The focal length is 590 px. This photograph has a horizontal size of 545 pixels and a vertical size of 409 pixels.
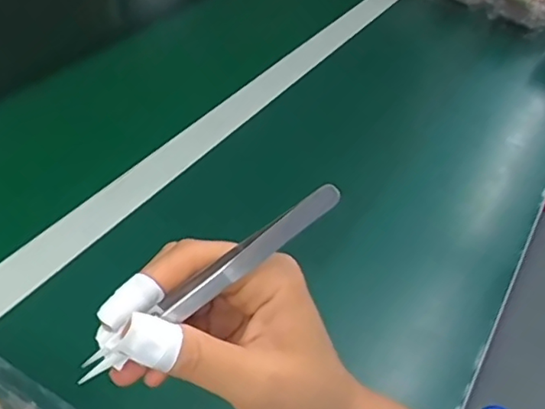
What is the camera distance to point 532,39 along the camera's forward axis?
892 millimetres

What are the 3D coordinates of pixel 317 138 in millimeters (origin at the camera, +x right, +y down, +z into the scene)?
(96, -139, 1259)

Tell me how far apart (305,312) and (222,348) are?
4.0cm

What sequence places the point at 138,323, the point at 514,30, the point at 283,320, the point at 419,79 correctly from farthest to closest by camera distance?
the point at 419,79 > the point at 514,30 > the point at 283,320 > the point at 138,323

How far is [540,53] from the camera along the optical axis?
2.957ft

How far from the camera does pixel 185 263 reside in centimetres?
24.0

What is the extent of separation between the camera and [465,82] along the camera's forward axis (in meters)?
1.006

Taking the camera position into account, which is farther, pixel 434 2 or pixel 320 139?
pixel 320 139

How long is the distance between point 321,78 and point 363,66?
90 millimetres

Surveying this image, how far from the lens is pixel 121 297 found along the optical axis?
0.781 feet

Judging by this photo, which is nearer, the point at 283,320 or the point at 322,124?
the point at 283,320

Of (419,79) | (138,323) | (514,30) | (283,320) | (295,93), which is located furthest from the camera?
(295,93)

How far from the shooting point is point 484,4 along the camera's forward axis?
3.010 ft

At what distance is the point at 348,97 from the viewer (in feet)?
3.727

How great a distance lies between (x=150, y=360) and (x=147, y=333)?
1.0cm

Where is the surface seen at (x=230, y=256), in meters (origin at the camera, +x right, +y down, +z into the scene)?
(-0.017, 0.022, 0.244)

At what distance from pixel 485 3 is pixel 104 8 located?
1079mm

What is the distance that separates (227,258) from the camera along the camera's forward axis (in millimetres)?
244

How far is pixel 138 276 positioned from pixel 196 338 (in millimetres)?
35

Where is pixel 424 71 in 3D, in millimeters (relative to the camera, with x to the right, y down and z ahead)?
(262, -229, 1020)

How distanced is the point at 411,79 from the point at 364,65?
8.6 centimetres

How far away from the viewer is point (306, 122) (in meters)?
1.216

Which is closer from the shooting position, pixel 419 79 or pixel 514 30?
pixel 514 30
